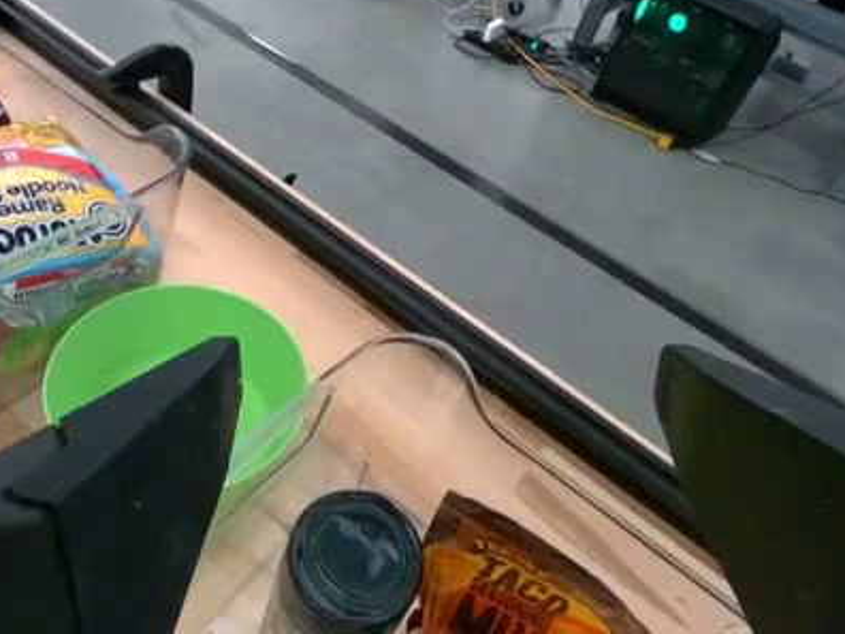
Query: To push the green bowl @ (154, 323) off the farther of the photo's left and right edges, which side of it do I poke, right or left?
Result: left
Query: For an observer opposite the camera and looking at it, does the brown Taco packet @ (517, 577) appear to the left of the dark round lid @ (357, 553)?
Result: yes
Query: If the dark round lid @ (357, 553) stays put and the brown Taco packet @ (517, 577) is nudged so they separate, which way is the brown Taco packet @ (517, 577) nudged, right or left, as the camera sees it?
Result: right
